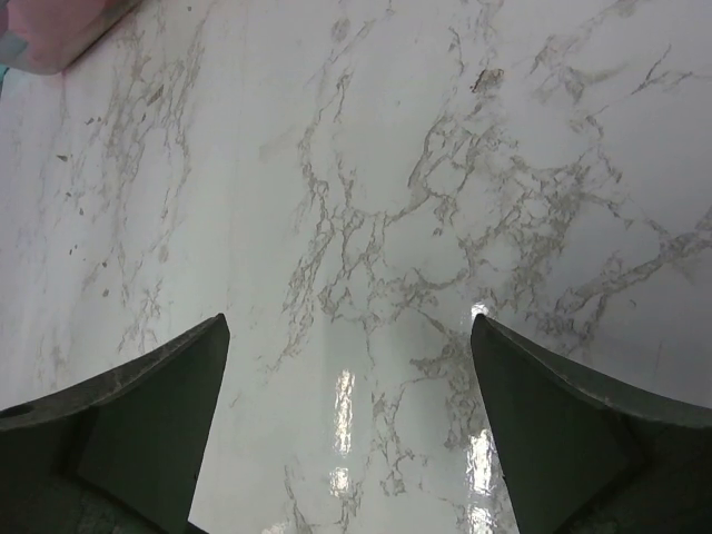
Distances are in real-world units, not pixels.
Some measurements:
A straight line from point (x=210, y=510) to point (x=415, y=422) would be 15.2 cm long.
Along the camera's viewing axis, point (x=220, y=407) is 25.5 cm out.
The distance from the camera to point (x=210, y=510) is 25.1 cm.
